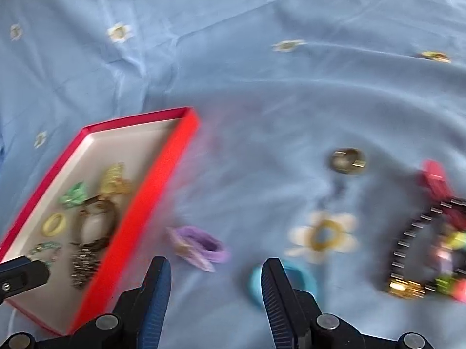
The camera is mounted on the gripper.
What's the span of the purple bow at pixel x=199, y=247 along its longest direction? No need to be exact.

5 centimeters

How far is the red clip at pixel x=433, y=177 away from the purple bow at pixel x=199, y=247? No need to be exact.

17 centimeters

